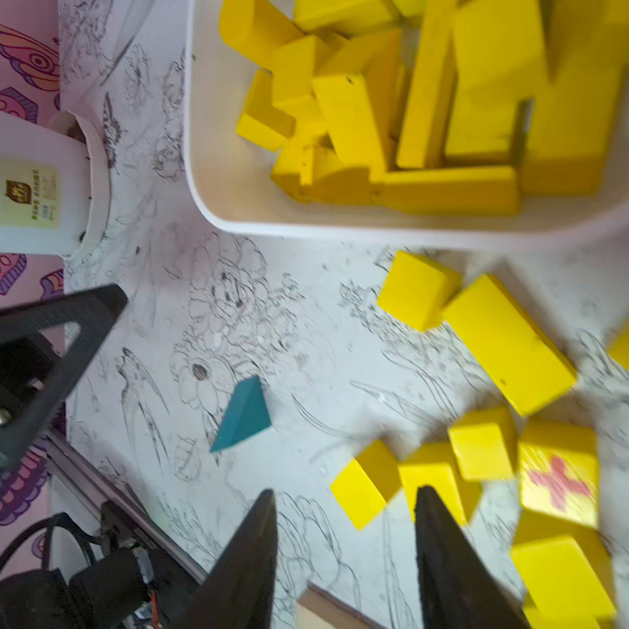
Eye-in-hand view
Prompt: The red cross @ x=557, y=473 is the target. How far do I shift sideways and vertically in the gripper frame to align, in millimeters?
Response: It's 88 mm right and 36 mm down.

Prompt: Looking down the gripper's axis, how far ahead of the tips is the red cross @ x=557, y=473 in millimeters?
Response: 42 mm more.

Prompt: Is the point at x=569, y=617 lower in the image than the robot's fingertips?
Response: Yes.

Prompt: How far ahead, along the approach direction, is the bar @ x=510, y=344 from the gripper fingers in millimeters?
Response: It's 82 mm.

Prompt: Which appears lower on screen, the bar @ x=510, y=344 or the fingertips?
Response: In the photo, the fingertips appear lower than the bar @ x=510, y=344.

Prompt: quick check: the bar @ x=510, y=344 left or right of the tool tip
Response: Confirmed: right.

